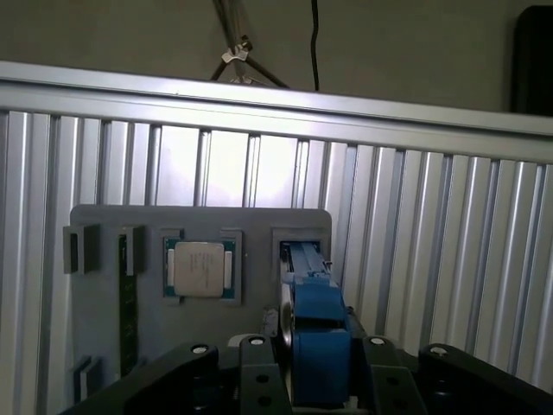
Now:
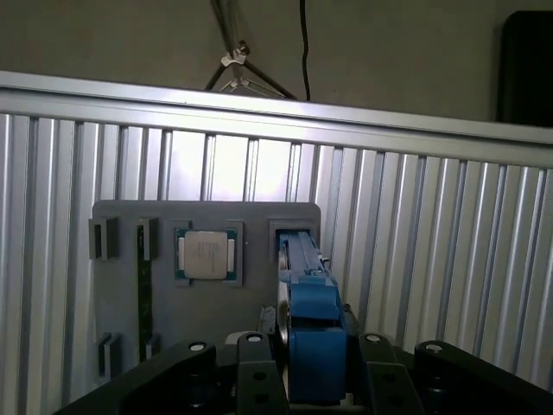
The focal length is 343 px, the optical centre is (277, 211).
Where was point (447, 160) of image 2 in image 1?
[475, 158]
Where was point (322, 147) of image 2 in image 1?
[333, 144]
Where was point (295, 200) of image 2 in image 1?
[303, 206]
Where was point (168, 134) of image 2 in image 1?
[156, 130]
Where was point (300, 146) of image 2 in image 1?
[308, 143]
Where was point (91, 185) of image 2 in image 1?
[68, 188]
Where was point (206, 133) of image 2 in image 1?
[201, 129]
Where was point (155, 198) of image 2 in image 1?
[142, 203]
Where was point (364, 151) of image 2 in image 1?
[381, 149]
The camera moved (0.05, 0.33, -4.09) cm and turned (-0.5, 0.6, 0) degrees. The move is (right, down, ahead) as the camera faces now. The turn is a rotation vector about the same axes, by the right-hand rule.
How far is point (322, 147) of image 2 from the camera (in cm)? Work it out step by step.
Match in image 1: (333, 144)
Lens distortion: small
Corrected for the turn = (333, 144) rotated by (0.5, -0.6, 0) degrees = (329, 141)
Disparity in x = 329 - 322 = 7 px, too small to triangulate
Depth: about 31.4 cm
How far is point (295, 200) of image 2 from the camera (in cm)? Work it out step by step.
Match in image 1: (303, 206)
Lens distortion: small
Corrected for the turn = (303, 206) rotated by (0.5, -0.6, 0) degrees = (299, 203)
Disparity in x = 299 - 295 = 4 px, too small to triangulate
Depth: about 31.7 cm
